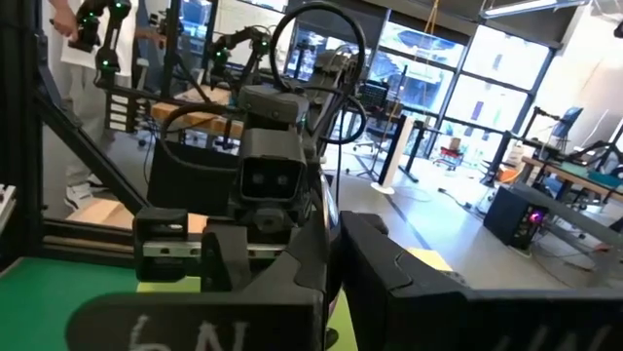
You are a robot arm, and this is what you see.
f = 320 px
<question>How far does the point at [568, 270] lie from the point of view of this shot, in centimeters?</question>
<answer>281.0 centimeters</answer>
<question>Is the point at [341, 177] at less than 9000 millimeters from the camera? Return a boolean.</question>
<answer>true</answer>
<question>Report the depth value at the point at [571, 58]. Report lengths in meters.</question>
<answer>4.026 meters</answer>
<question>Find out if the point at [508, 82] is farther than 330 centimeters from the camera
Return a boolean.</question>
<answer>true</answer>
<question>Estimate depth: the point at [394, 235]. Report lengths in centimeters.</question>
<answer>264.1 centimeters</answer>
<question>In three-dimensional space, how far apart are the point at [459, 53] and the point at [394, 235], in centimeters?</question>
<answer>312.7 centimeters</answer>
